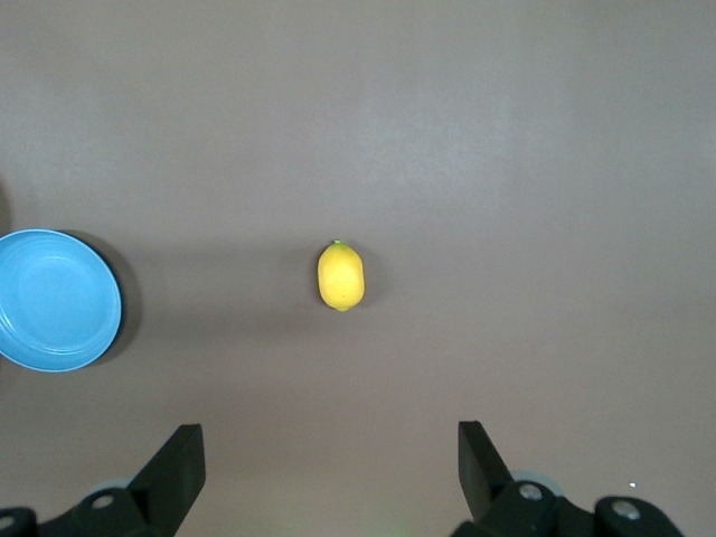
### Say the depth of point x=82, y=338. A rough figure will do. Write numbers in words.
six hundred two millimetres

### At what distance from the camera does point x=377, y=129 appear? A rough figure will do. Write numbers in words.
five hundred seventy-one millimetres

### How far apart, point to point, are point x=290, y=370 and point x=64, y=85? A rough figure will do. Write numbers in words.
four hundred eighty-three millimetres

